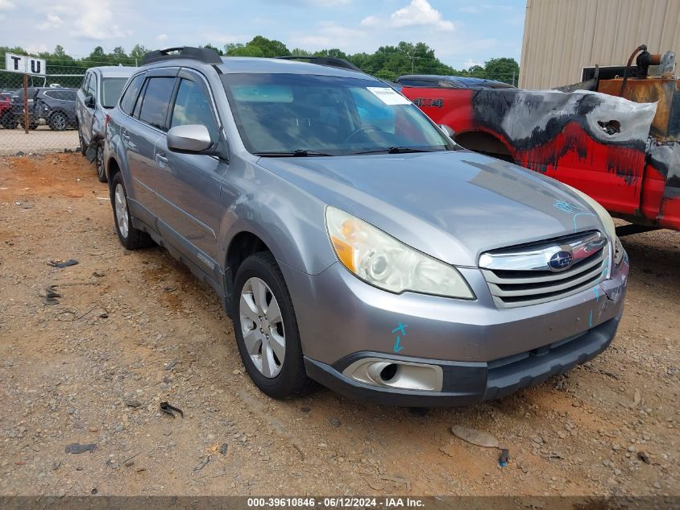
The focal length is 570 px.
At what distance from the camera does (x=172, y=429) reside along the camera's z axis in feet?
9.25

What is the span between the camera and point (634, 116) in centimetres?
440

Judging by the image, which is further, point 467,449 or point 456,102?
point 456,102

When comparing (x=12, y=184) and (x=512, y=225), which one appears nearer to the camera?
(x=512, y=225)

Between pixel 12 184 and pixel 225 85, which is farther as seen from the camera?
pixel 12 184

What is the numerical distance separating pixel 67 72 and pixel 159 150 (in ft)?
71.9

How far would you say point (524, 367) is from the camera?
2514mm

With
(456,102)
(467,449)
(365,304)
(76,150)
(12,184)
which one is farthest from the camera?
(76,150)

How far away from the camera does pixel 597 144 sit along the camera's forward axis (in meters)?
4.68

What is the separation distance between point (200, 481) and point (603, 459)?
183 cm

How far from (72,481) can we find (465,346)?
5.78 ft

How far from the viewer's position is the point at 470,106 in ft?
19.4

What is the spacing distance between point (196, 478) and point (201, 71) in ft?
8.45

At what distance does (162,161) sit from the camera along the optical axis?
4112 millimetres

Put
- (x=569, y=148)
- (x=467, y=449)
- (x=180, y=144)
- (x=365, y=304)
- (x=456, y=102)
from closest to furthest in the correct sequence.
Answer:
(x=365, y=304) < (x=467, y=449) < (x=180, y=144) < (x=569, y=148) < (x=456, y=102)

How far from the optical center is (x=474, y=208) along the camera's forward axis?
2643 mm

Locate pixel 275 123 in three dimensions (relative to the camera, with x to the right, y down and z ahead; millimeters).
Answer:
(-384, -787, 3427)

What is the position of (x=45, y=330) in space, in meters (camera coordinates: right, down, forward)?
(-1.99, 0.51, 3.86)

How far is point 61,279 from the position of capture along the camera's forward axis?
4.83m

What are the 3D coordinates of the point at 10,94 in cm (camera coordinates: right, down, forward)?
(-1151, -559, 1995)

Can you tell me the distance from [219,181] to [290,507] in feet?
5.87

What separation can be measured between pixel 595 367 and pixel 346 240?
2.00m

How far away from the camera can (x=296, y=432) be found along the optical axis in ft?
9.21
